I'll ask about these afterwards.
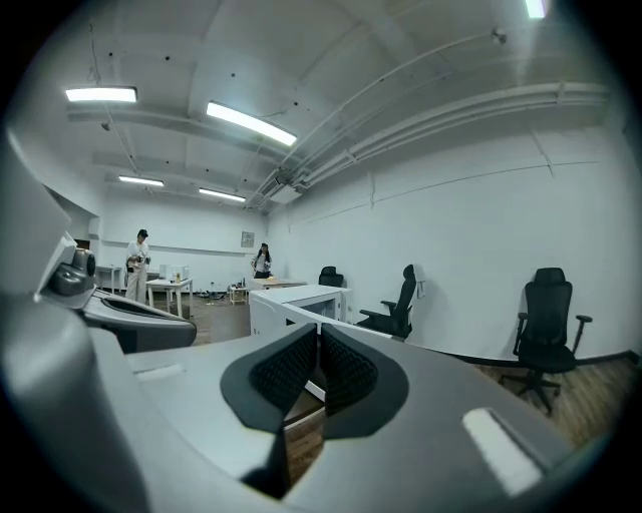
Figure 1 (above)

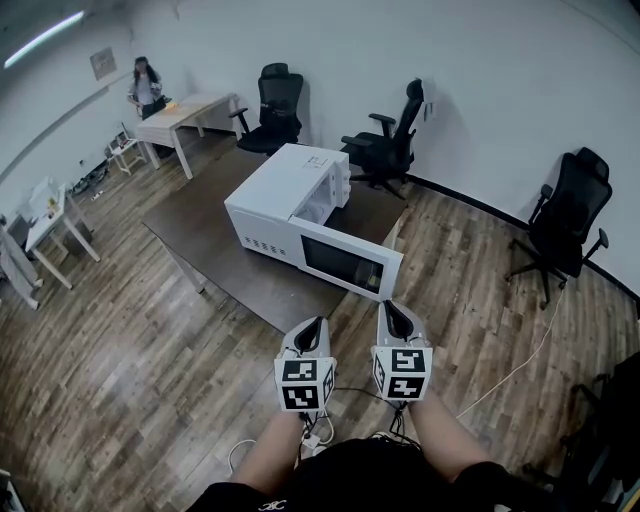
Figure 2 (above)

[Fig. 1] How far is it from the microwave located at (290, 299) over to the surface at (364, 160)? Around 2.75 m.
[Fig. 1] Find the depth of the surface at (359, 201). Around 2.50 m.
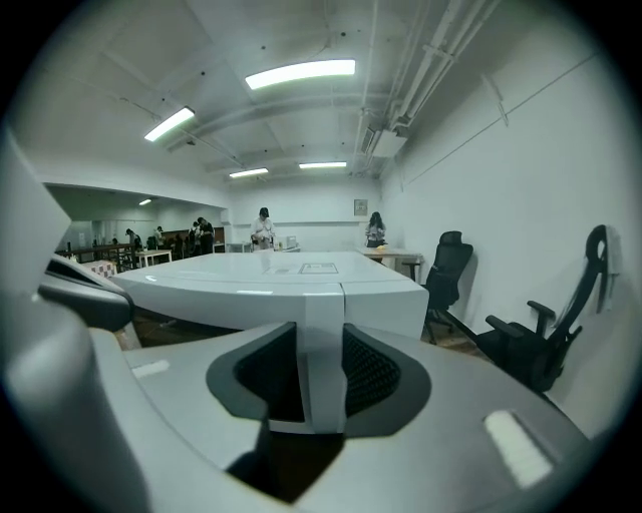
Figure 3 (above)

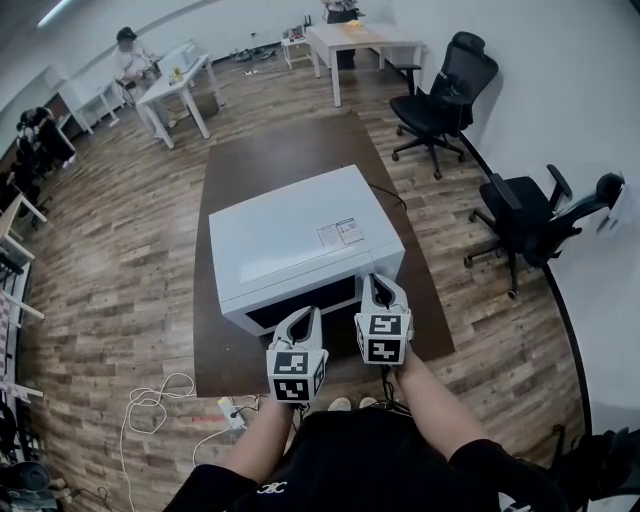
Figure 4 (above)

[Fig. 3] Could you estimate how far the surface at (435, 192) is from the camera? Around 1.89 m.
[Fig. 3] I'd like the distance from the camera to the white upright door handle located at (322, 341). Around 0.12 m.
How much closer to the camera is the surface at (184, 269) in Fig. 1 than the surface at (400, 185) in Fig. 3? 1.00 m.
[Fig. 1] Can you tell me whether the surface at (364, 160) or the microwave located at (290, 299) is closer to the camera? The microwave located at (290, 299).
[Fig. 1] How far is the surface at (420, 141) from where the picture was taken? Around 1.69 m.
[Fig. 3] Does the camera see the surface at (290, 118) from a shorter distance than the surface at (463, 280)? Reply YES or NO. NO.
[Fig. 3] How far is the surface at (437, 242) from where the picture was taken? Around 1.90 m.
